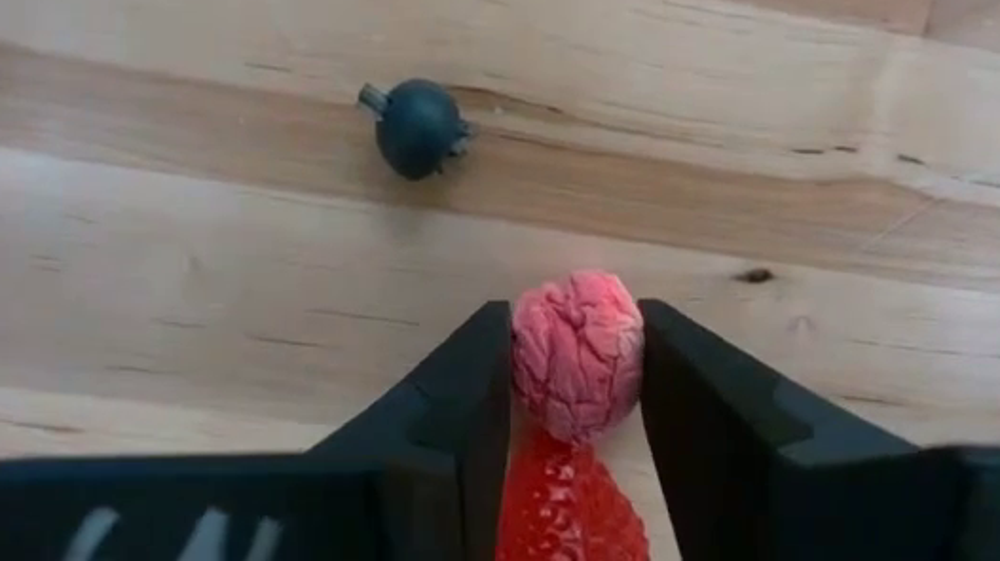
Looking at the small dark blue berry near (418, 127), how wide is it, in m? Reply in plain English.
The width of the small dark blue berry near (418, 127) is 0.014 metres.
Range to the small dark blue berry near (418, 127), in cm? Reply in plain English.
The small dark blue berry near (418, 127) sits 9.9 centimetres from the camera.
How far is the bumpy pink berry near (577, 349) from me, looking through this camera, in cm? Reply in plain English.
From the viewpoint of this photo, the bumpy pink berry near (577, 349) is 9.7 centimetres away.
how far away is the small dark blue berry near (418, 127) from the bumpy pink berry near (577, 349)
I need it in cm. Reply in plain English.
Going straight from the bumpy pink berry near (577, 349) to the small dark blue berry near (418, 127) covers 4.3 centimetres.
